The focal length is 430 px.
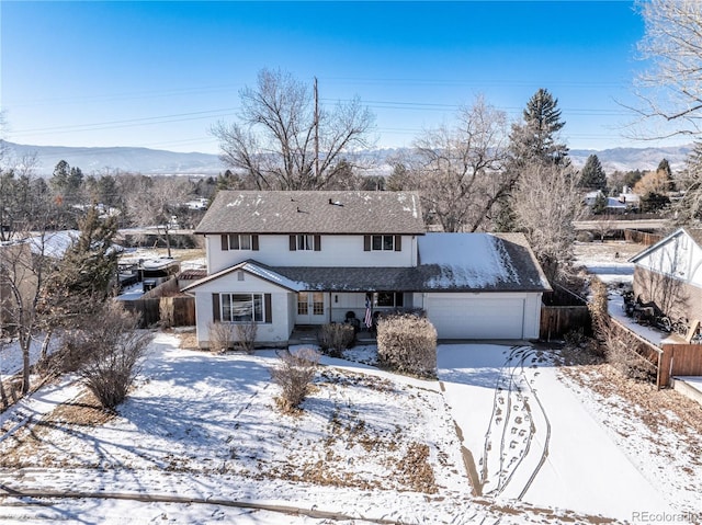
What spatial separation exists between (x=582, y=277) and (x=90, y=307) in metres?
27.2

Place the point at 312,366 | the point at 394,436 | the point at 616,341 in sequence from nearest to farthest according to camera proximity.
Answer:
the point at 394,436 → the point at 312,366 → the point at 616,341

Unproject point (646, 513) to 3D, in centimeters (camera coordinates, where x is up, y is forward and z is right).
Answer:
(-502, 862, 591)

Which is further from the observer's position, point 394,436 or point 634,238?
point 634,238

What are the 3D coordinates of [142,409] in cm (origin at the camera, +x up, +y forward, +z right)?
(-427, 1253, -607)

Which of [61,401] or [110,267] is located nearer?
[61,401]

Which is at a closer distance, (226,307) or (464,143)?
(226,307)

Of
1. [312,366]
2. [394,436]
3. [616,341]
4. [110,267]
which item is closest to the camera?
[394,436]

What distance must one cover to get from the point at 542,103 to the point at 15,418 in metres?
45.8

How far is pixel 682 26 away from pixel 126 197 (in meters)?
62.3

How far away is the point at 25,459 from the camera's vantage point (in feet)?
33.3

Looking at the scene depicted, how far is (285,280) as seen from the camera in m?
18.4

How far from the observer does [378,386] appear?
14.2 metres

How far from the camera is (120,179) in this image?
262 ft

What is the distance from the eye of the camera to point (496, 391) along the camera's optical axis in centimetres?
1405

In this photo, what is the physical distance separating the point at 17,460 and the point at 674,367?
18830mm

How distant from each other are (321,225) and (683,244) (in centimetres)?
1680

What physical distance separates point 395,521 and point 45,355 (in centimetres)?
1384

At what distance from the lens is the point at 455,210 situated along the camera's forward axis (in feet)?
108

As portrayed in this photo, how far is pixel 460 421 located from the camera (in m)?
12.2

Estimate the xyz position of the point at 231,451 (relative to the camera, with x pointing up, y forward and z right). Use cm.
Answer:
(-459, 1049, -289)

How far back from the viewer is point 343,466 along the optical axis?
10023 millimetres

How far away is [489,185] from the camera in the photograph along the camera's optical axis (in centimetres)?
3312
